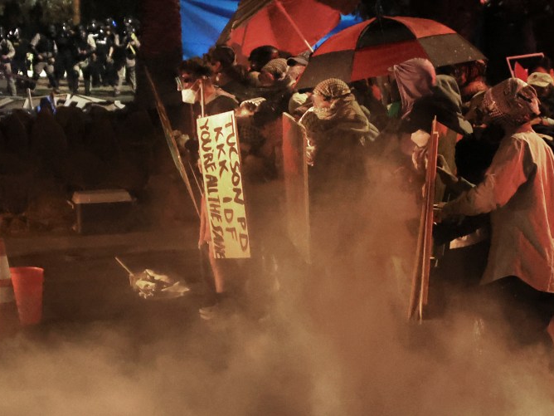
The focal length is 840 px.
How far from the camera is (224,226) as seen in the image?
21.4ft

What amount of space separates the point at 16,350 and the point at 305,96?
3.21 metres

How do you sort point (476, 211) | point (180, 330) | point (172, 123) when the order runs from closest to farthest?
1. point (476, 211)
2. point (180, 330)
3. point (172, 123)

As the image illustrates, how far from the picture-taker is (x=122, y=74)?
83.2 feet

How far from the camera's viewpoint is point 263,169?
23.2 feet

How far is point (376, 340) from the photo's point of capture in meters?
5.92

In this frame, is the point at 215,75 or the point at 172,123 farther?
the point at 172,123

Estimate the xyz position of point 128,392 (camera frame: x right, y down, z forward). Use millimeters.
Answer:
(-978, 1217, 5559)

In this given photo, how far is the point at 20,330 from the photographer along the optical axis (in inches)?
279

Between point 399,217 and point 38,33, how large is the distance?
2053 cm

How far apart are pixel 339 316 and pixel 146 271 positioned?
3011mm

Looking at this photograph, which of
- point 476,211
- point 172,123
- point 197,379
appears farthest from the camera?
point 172,123

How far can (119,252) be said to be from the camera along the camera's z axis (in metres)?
10.4

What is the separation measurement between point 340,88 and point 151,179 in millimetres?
6027

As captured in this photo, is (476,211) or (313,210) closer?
(476,211)

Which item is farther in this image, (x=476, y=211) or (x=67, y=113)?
(x=67, y=113)

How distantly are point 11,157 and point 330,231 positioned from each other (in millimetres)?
6619

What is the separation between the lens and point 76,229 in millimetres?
11413

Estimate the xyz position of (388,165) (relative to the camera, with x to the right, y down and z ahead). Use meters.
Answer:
(0.76, -0.29, 5.71)

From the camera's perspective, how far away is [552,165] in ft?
15.7

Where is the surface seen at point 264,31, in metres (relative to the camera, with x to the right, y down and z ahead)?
(-0.14, -2.12, 10.11)

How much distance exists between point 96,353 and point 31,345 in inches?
22.0

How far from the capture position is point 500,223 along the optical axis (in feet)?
16.2
